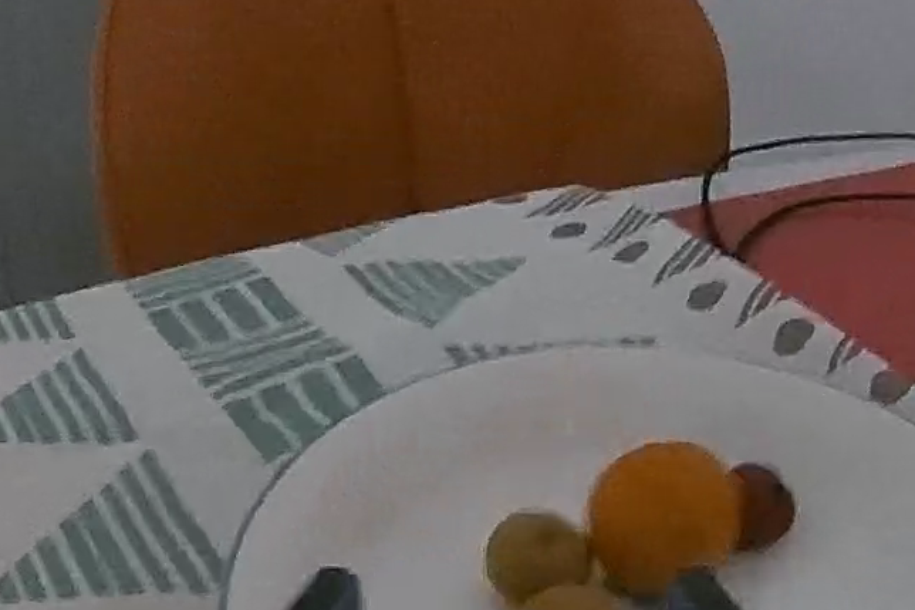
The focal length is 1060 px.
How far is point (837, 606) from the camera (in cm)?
28.0
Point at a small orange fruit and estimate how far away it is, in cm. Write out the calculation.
Position in the image: (668, 505)
Endpoints: (594, 549), (732, 476)
Size in pixels = sqrt((732 - 594)^2 + (549 - 476)^2) = 156 px
Real size ≈ 4.2 cm
Distance = focal length * real size / size in pixels = 1060 * 4.2 / 156 = 28.5 cm
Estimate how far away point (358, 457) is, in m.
0.289
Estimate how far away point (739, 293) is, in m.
0.426
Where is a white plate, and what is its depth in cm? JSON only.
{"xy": [904, 549], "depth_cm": 28.4}
